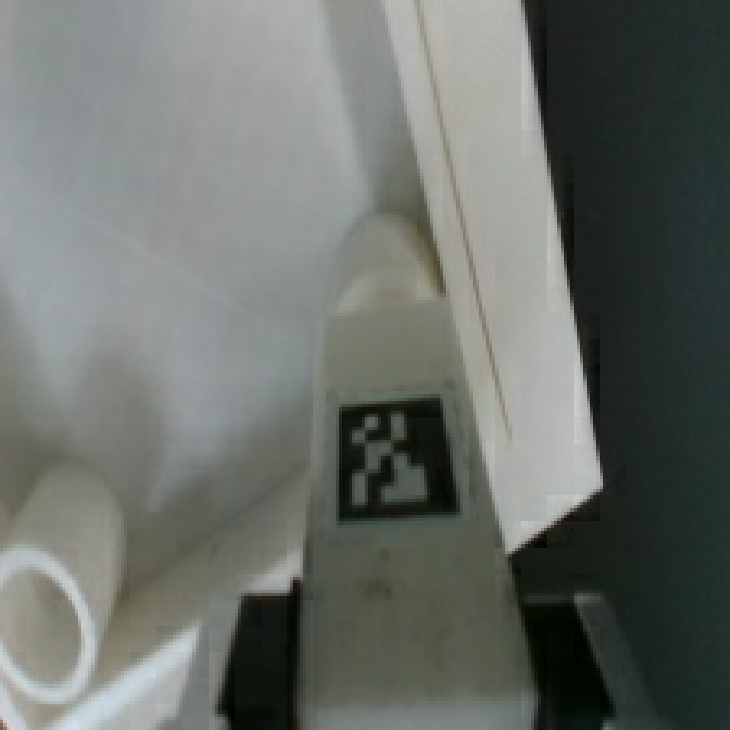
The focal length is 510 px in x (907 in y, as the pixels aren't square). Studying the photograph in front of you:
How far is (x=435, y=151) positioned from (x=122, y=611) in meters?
0.137

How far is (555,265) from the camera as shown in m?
0.126

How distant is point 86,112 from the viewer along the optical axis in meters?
0.142

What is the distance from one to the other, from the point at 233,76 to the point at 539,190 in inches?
3.23

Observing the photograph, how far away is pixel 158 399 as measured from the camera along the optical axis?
163 mm

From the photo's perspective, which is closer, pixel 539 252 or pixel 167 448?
pixel 539 252

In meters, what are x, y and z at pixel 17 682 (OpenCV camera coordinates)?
(-0.110, 0.057, 0.160)

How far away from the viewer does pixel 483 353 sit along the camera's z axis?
0.132 meters

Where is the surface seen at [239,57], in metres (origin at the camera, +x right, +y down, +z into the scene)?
(-0.035, -0.046, 0.139)

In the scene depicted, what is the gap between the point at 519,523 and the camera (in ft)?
0.477

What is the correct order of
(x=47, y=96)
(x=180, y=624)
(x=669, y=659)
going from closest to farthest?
(x=47, y=96)
(x=180, y=624)
(x=669, y=659)

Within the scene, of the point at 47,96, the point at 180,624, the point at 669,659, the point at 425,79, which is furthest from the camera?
the point at 669,659

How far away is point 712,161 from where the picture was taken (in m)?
0.152

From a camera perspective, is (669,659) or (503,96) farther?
(669,659)

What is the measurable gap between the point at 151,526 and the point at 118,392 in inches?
1.14

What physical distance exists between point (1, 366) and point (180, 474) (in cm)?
5.7

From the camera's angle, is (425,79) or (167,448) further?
(167,448)

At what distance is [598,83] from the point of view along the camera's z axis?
0.146 metres

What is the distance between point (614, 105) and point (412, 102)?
0.068m

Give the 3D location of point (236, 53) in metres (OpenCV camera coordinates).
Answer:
(-0.036, -0.046, 0.139)

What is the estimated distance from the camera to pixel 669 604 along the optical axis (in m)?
0.192

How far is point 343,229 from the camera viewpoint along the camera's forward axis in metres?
0.150

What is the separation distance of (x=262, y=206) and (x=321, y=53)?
3.0 centimetres
